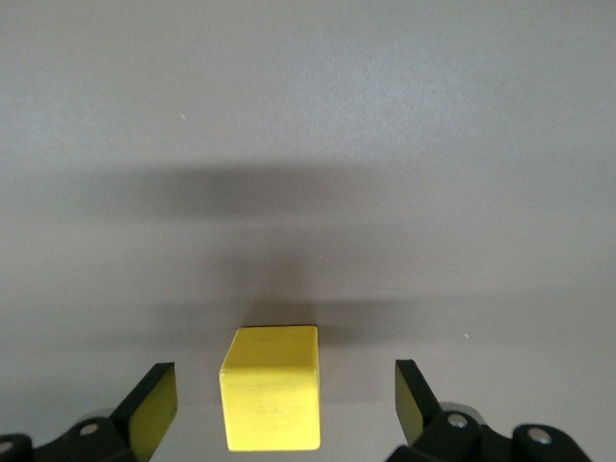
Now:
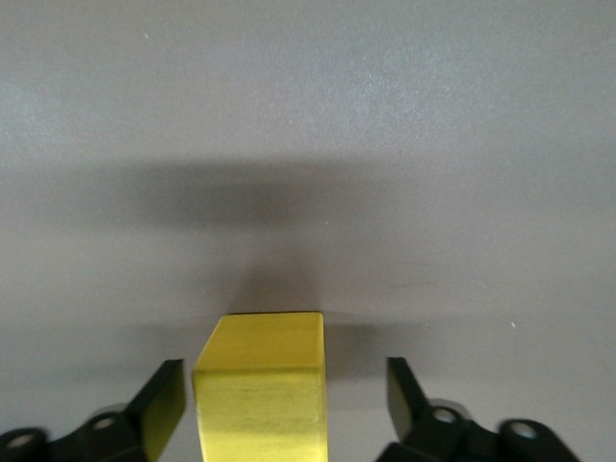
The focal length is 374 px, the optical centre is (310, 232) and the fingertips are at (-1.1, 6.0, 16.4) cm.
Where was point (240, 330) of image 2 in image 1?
[254, 339]
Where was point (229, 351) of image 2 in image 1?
[246, 356]
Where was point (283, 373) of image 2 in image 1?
[288, 372]
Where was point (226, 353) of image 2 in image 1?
[245, 357]
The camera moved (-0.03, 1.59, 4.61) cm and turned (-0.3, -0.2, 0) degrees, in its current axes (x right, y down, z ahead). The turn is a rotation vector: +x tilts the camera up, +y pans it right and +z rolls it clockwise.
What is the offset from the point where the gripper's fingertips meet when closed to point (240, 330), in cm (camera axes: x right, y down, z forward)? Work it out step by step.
In image 1: (254, 339)
Lens distortion: small
With the camera's turn undone = (254, 339) rotated by (0.3, 0.2, 0) degrees = (255, 337)
Parallax in x = 255 - 240 = 15 px
Pixels from centre = 255 - 310 = -55 px
Depth = (focal length * move right - pixels from centre * move ahead) / parallax = (374 * (-0.03) - (-55) * 4.61) / 15 = (-11.22 - (-253.55)) / 15 = 242.33 / 15 = 16.2 cm
Right of the camera = (x - centre x) * depth / focal length = (240 - 310) * 16.2 / 374 = -3.0 cm
Down from the camera = (y - centre y) * depth / focal length = (330 - 232) * 16.2 / 374 = 4.2 cm
From the fingertips = (right, down, depth) - fingertips = (-3.0, 4.2, 16.2) - (-1.1, 6.0, 16.4) = (-1.9, -1.8, -0.2) cm
Between the fingers? maybe
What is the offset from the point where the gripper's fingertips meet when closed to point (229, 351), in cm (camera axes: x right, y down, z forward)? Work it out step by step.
In image 1: (246, 356)
Lens distortion: small
With the camera's turn undone = (246, 356) rotated by (0.3, 0.2, 0) degrees = (247, 354)
Parallax in x = 247 - 229 = 18 px
Pixels from centre = 247 - 310 = -63 px
Depth = (focal length * move right - pixels from centre * move ahead) / parallax = (374 * (-0.03) - (-63) * 4.61) / 18 = (-11.22 - (-290.43)) / 18 = 279.21 / 18 = 15.5 cm
Right of the camera = (x - centre x) * depth / focal length = (229 - 310) * 15.5 / 374 = -3.4 cm
Down from the camera = (y - centre y) * depth / focal length = (351 - 232) * 15.5 / 374 = 4.9 cm
From the fingertips = (right, down, depth) - fingertips = (-3.4, 4.9, 15.5) - (-1.1, 6.0, 16.4) = (-2.3, -1.1, -0.9) cm
Between the fingers? maybe
